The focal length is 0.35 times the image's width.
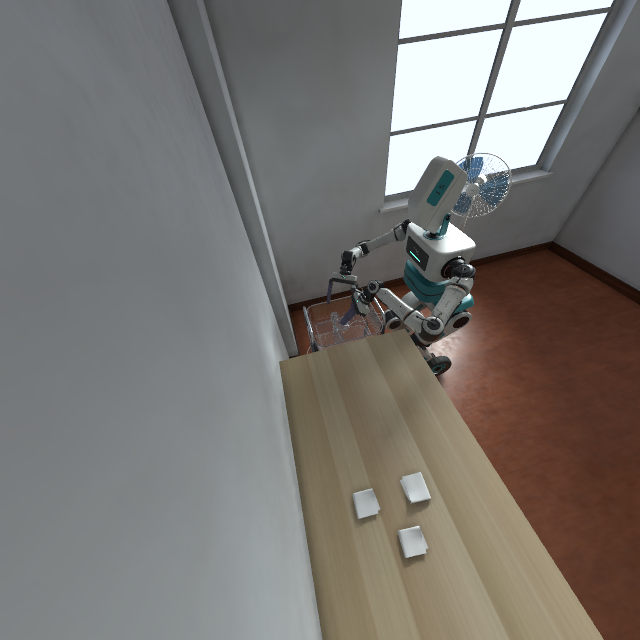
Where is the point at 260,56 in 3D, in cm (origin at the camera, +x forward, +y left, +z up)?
(123.6, 29.3, 129.9)

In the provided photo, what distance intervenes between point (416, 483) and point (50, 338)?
99.2 centimetres

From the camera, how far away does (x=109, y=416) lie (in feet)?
0.55

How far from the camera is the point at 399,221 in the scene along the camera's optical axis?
2080 mm

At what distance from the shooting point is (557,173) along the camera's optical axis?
2.12 metres

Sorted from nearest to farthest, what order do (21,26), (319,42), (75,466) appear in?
(75,466) < (21,26) < (319,42)

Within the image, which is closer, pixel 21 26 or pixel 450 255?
pixel 21 26

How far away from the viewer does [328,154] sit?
160.8cm

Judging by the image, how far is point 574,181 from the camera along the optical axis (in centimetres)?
221.6

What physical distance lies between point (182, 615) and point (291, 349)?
5.843 ft

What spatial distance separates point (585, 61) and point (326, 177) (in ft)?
6.16

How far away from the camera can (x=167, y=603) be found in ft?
0.58

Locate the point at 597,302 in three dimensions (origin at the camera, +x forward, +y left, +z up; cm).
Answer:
(219.5, -243.1, 15.3)

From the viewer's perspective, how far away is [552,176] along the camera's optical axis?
2.12 m

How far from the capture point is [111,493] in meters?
0.15

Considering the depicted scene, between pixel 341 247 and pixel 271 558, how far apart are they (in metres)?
2.00

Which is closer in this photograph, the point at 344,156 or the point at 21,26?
the point at 21,26

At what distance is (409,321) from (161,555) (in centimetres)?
99.0

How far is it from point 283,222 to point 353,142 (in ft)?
2.24

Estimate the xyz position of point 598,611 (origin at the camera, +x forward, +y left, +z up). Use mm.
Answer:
(1082, -1202, -1258)

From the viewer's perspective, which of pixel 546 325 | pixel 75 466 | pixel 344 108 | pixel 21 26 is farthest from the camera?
pixel 546 325

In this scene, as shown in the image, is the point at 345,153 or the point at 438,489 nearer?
the point at 438,489

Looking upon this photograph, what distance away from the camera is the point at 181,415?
254 millimetres
